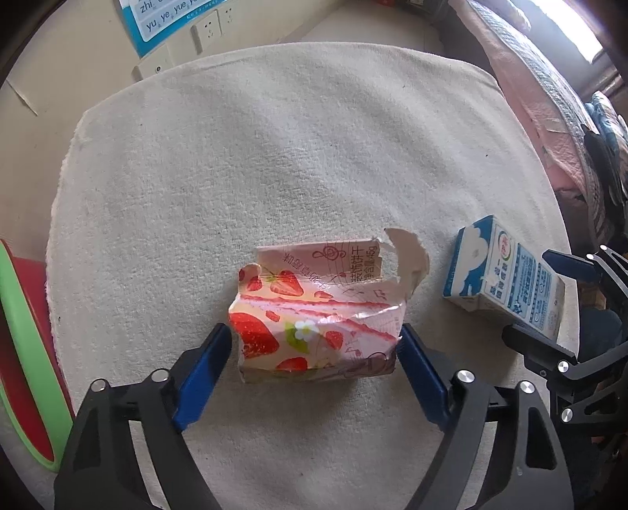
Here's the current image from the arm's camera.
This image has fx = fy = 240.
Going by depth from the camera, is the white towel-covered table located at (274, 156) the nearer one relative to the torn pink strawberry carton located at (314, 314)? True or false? false
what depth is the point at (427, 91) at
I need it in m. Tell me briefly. The distance from the camera to the point at (427, 91) is 0.170 meters.
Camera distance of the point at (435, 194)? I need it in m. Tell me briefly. The point at (435, 194) sits 0.149 meters from the camera.
